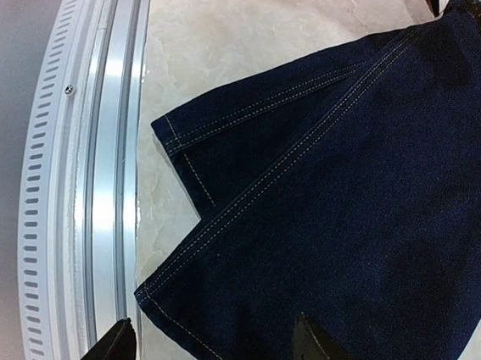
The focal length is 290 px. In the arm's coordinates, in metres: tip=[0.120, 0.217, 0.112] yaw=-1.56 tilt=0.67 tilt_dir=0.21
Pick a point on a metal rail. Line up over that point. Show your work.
Metal rail: at (107, 152)
Spot straight below the gripper: (235, 295)
Error right in the picture: about -0.104 m
Error up in the picture: about 0.111 m
Picture right, in the arm's axes = (cos(yaw), sin(yaw)) = (cos(-1.56), sin(-1.56)) = (0.011, -1.000)
Picture up, in the arm's axes = (-sin(yaw), cos(yaw)) = (1.000, 0.011)
Move = error right * picture right + error up * picture up = -0.104 * (0.011, -1.000) + 0.111 * (1.000, 0.011) = (0.110, 0.105) m
Goal = tip + move = (0.120, 0.217) + (0.110, 0.105) = (0.230, 0.322) m
Length of the move = sqrt(0.110^2 + 0.105^2) = 0.152 m
Lined up before the move (within 0.02 m)? 0.152 >= 0.02, so no
